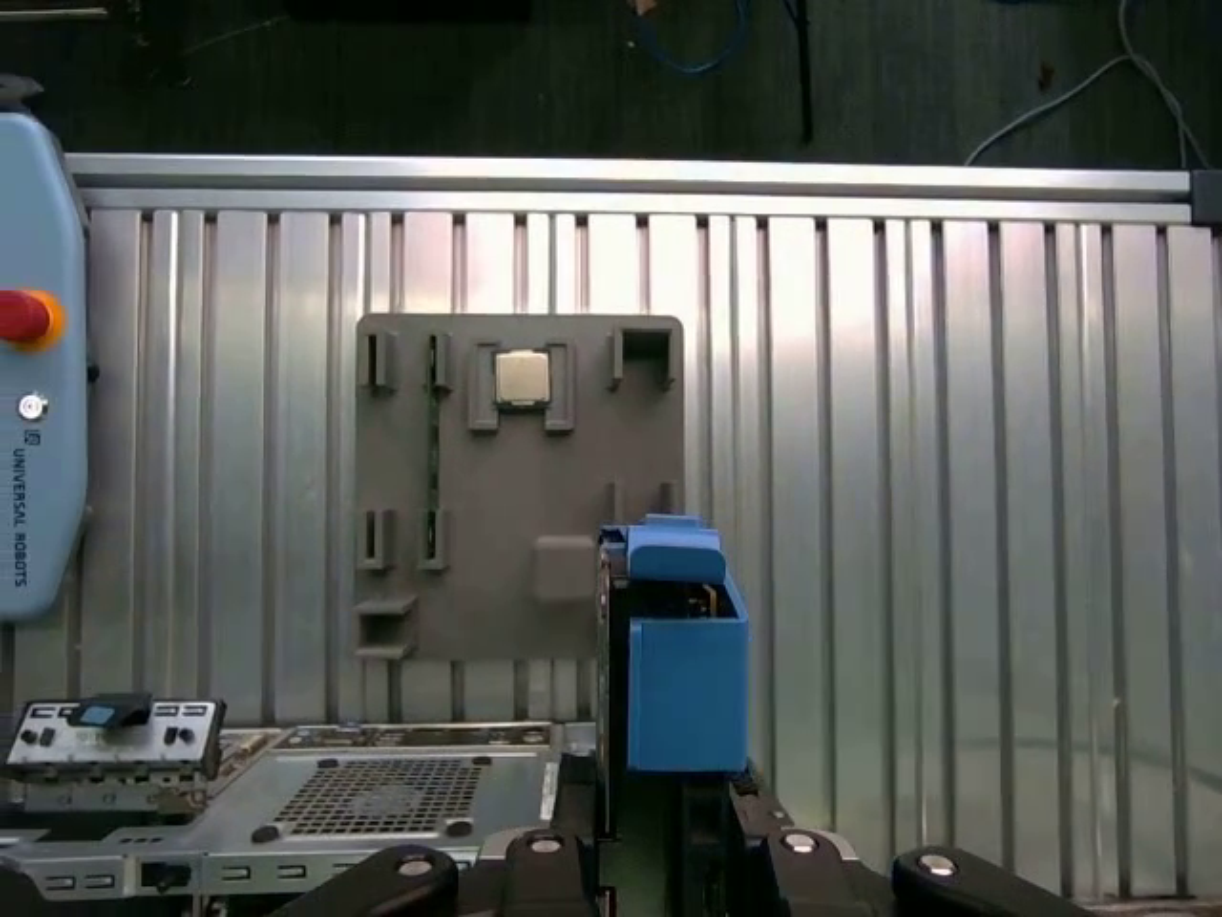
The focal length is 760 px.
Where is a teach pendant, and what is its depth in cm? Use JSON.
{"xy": [39, 365], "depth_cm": 43.1}
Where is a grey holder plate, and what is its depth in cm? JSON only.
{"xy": [518, 478], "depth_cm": 47.3}
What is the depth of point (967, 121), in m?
1.365
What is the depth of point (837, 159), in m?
1.351
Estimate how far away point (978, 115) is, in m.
1.366
